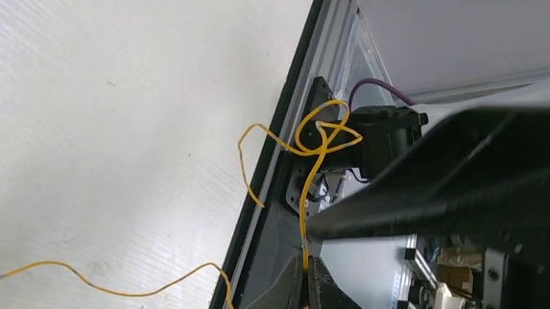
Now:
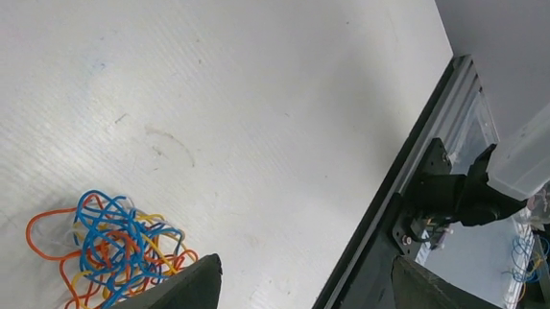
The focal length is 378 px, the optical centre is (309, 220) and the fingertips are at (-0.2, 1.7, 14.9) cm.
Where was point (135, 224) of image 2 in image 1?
out of view
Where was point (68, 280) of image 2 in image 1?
out of view
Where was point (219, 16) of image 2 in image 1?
out of view
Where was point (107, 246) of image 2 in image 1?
out of view
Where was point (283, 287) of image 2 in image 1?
[162, 307]
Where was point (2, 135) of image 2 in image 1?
out of view
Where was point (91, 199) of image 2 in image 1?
out of view
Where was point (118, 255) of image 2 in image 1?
out of view
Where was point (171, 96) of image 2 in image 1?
out of view
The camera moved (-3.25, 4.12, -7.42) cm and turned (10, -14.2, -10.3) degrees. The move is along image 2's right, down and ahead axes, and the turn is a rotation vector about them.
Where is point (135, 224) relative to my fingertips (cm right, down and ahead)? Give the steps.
Match in image 1: out of view, so can't triangulate
Depth ≈ 22.9 cm
Right of the camera = (x − centre x) × depth / focal length = (135 − 309) × 22.9 / 378 = -10.5 cm
Down from the camera = (y − centre y) × depth / focal length = (224 − 220) × 22.9 / 378 = 0.2 cm
Offset = (right, down, depth) − fingertips = (-10.5, 0.2, 22.9) − (-0.2, 1.7, 14.9) = (-10.3, -1.5, 8.0) cm
If I closed now, would that point be between the fingertips? no
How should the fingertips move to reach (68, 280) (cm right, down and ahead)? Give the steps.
Match in image 1: out of view, so can't triangulate
Depth ≈ 25.1 cm
Right of the camera ≈ -16.2 cm
Down from the camera ≈ 4.1 cm
Offset = (right, down, depth) − fingertips = (-16.2, 4.1, 25.1) − (-0.2, 1.7, 14.9) = (-16.0, 2.4, 10.2) cm
If I closed now, would that point be between the fingertips? no
